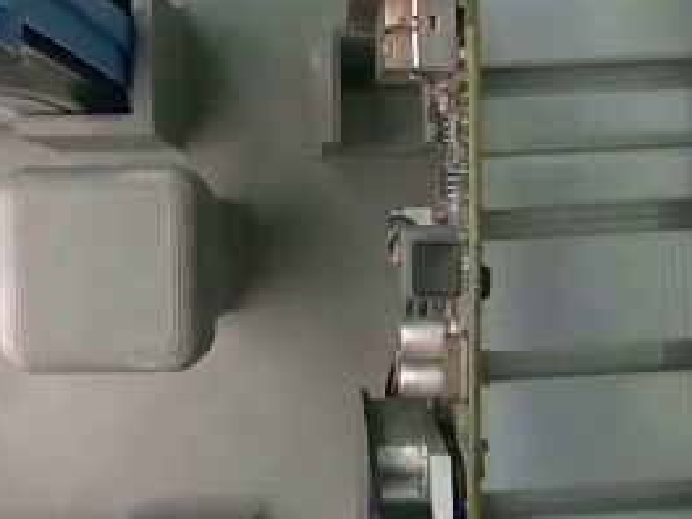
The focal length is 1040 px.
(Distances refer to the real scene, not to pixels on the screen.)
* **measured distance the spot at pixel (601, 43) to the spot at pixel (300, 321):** 11.4cm
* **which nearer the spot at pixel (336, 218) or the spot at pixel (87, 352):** the spot at pixel (87, 352)
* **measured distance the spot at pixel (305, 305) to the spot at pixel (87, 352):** 14.3cm
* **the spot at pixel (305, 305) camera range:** 28.5cm
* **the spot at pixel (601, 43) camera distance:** 28.6cm
